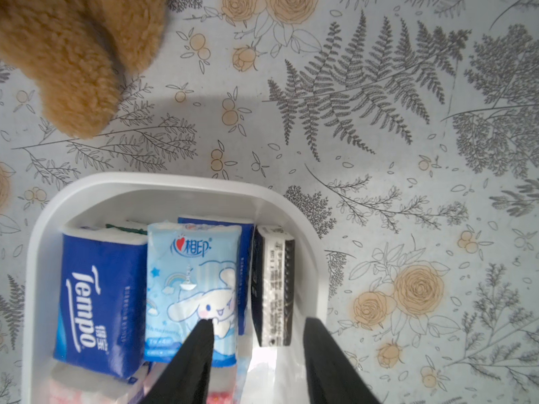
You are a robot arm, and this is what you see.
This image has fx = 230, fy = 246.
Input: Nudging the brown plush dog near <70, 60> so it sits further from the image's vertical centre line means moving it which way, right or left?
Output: left
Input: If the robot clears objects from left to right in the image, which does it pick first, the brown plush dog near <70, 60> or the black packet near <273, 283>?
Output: the brown plush dog
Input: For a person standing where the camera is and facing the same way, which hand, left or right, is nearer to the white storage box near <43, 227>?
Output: left
